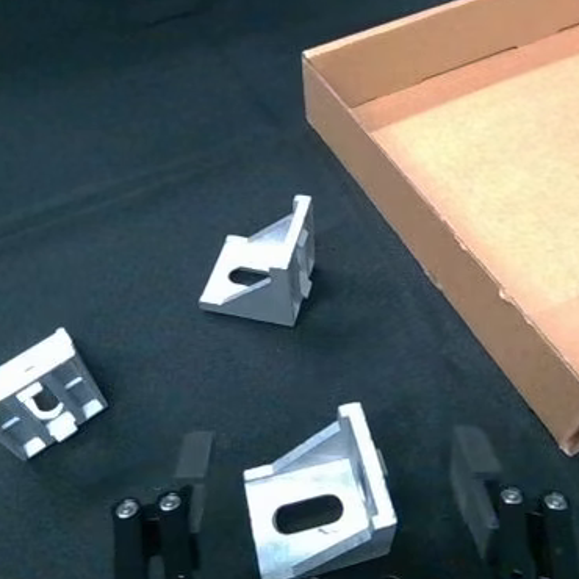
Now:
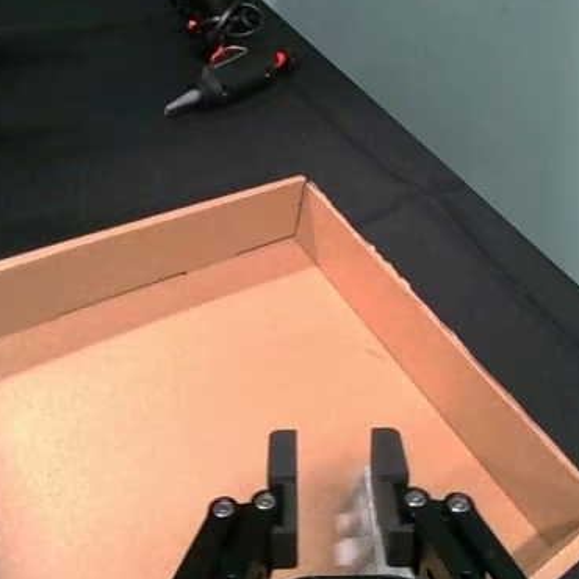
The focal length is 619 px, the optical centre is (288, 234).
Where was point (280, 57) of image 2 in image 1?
out of view
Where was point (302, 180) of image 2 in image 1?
out of view
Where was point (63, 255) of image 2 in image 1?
[438, 17]
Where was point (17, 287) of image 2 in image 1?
[404, 45]
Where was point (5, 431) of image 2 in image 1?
[413, 152]
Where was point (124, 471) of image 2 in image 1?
[517, 176]
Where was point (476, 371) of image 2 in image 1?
out of view
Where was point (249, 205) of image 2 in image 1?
out of view
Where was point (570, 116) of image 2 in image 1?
out of view
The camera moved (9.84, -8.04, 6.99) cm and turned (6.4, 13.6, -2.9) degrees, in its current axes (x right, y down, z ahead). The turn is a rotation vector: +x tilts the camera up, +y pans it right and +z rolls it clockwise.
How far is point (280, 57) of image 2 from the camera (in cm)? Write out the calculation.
In image 1: out of view, so can't triangulate
Estimated depth ≈ 45.7 cm
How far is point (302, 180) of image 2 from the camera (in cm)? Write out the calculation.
In image 1: out of view, so can't triangulate
Estimated depth ≈ 31.5 cm
